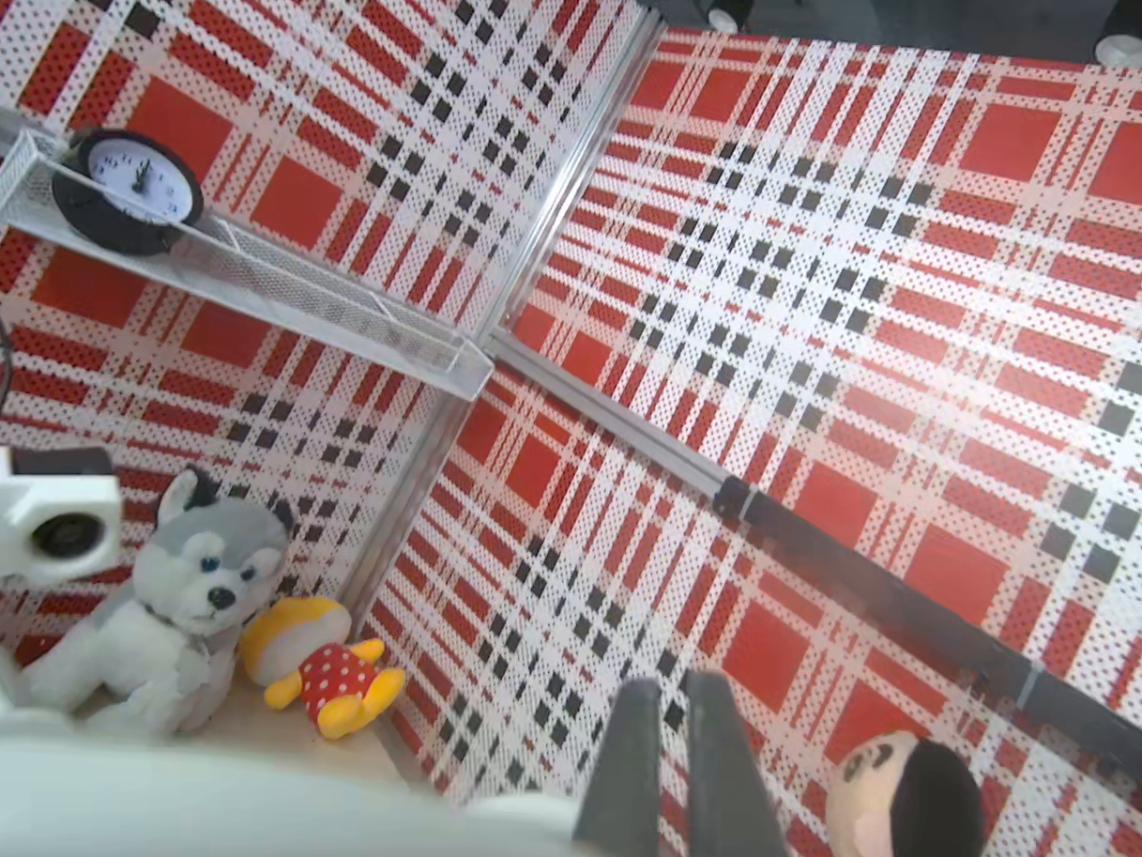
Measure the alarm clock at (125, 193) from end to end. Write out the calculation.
Physical size ≈ 9.5 cm
Opposite edges: (89, 239), (164, 146)
Size in pixels = √((164 - 89)² + (239 - 146)²) = 119 px
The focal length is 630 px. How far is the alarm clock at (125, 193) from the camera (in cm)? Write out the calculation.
Depth = focal length · physical size / size in pixels = 630 · 9.5 / 119 = 50.3 cm
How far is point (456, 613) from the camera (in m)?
0.820
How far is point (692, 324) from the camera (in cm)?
74.4
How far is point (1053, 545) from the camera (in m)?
0.502
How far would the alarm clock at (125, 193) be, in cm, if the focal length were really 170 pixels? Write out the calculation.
Depth = focal length · physical size / size in pixels = 170 · 9.5 / 119 = 13.6 cm
